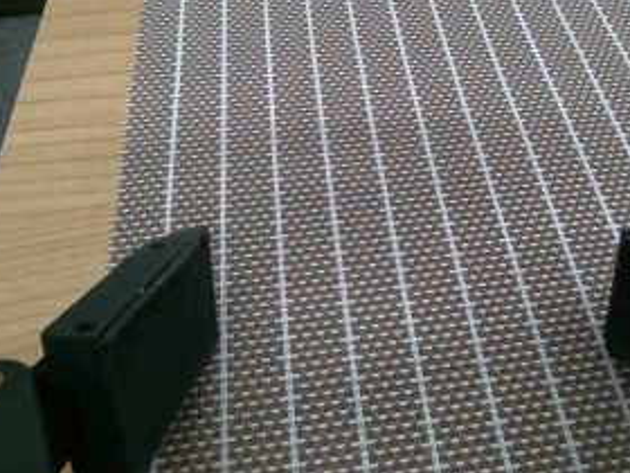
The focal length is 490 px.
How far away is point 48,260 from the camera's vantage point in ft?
0.385

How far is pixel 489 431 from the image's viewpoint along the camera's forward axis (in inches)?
3.53

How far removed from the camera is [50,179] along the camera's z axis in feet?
0.419

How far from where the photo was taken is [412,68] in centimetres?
13.5

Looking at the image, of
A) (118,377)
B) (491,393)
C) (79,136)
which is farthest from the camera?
(79,136)

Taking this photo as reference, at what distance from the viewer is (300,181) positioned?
0.394 ft

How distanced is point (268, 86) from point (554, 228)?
0.083m

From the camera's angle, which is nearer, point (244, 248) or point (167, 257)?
point (167, 257)

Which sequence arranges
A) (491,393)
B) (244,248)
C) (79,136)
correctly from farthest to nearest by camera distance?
1. (79,136)
2. (244,248)
3. (491,393)

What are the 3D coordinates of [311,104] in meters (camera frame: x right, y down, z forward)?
(-0.001, -0.035, 0.131)

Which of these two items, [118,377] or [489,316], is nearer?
[118,377]

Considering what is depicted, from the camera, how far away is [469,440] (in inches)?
3.52

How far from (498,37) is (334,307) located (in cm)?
9.5

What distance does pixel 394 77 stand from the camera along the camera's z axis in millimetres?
133

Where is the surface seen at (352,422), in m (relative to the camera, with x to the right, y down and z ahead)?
(0.007, 0.035, 0.093)

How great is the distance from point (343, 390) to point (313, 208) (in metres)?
0.042

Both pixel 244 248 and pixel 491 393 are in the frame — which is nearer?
pixel 491 393

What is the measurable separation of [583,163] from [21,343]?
0.440 ft

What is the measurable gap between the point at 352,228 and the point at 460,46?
0.222 ft

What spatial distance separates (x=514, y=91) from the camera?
128 millimetres

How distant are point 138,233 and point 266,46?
0.066m

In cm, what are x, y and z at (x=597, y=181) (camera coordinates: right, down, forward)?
(6.9, -1.3, 11.2)

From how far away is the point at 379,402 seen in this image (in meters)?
0.095
